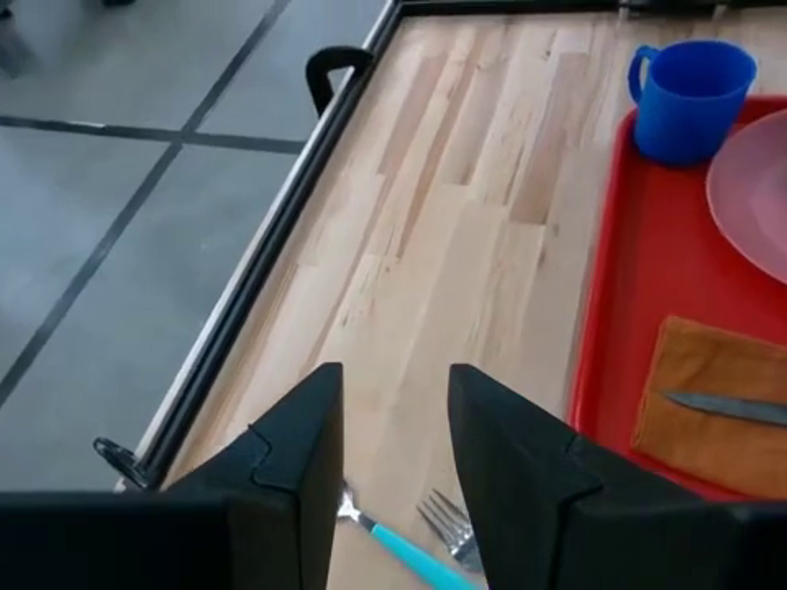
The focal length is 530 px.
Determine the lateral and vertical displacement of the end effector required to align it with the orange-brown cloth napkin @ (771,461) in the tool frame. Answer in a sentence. To line the gripper up with the orange-brown cloth napkin @ (771,461) in its own frame, it should move 28.6 cm right and 18.0 cm down.
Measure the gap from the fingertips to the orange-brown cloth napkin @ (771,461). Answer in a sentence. The orange-brown cloth napkin @ (771,461) is located 40.2 cm from the end effector's fingertips.
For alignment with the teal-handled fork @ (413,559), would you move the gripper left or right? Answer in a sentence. The lateral correction needed for the teal-handled fork @ (413,559) is to the right.
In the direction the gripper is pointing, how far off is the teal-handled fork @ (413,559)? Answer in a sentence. The gripper's remaining advance to be level with the teal-handled fork @ (413,559) is 20.8 cm.
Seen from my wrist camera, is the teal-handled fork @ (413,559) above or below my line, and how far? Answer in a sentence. In the wrist camera image, the vertical offset of the teal-handled fork @ (413,559) from the gripper's pointing line is 26.2 cm down.
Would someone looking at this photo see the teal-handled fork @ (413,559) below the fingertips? Yes.
